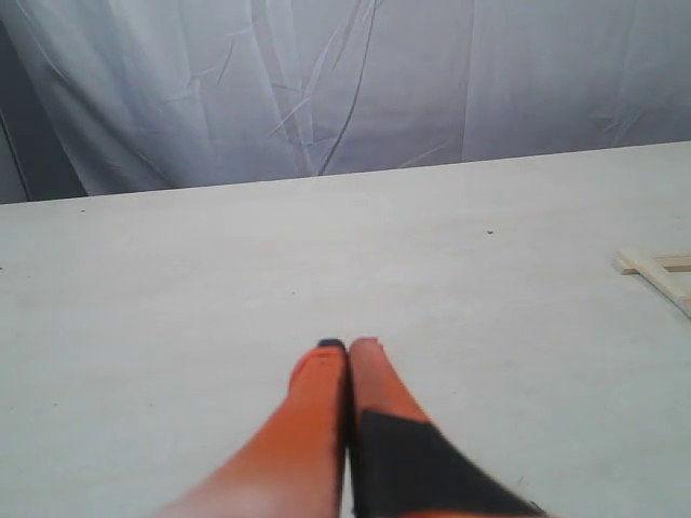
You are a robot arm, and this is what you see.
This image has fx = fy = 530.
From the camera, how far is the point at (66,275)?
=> Around 49.6 cm
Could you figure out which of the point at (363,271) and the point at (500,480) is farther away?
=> The point at (363,271)
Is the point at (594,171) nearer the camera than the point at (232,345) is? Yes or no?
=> No
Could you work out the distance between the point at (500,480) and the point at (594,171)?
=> Around 51.3 cm
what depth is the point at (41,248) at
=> Around 53.6 cm
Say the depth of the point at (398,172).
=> Around 70.6 cm
